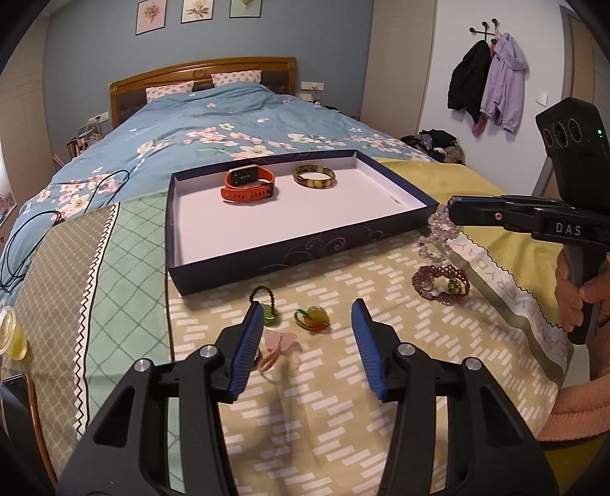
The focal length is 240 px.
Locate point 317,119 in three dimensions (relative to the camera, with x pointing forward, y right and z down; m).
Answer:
(1.110, 0.049, -0.663)

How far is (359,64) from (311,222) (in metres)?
2.714

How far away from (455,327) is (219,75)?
2221 mm

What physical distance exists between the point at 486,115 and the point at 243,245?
5.580 feet

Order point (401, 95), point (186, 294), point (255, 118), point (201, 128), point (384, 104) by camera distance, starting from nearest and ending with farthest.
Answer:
1. point (186, 294)
2. point (201, 128)
3. point (255, 118)
4. point (401, 95)
5. point (384, 104)

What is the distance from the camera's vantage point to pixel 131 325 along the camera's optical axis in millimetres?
137

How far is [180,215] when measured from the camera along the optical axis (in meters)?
0.246

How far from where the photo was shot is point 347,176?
0.355 m

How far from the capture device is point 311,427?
10.6cm

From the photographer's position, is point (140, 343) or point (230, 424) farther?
point (140, 343)

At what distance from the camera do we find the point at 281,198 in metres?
0.285

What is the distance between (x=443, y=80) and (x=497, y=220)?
6.669ft

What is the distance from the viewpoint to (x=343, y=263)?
0.696 feet

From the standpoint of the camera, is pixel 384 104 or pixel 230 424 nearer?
pixel 230 424

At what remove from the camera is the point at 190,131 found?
68.2cm

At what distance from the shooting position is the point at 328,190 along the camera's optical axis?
12.31 inches

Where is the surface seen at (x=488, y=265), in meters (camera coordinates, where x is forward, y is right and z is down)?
(0.222, 0.220, 0.024)
